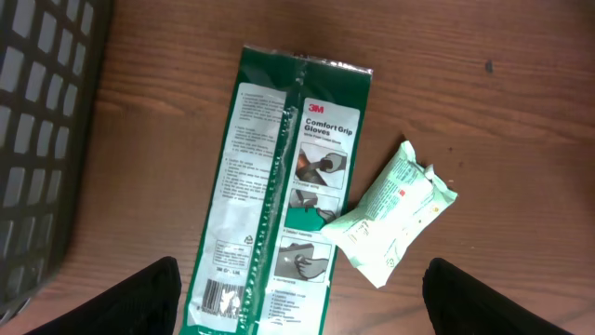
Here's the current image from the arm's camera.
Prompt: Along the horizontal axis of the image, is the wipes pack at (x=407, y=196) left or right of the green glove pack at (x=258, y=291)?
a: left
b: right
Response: b

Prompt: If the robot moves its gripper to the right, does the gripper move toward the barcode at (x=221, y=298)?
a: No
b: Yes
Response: a

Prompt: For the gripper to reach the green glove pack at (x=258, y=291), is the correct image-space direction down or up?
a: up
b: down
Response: b

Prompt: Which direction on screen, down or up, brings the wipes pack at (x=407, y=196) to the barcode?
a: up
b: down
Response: b

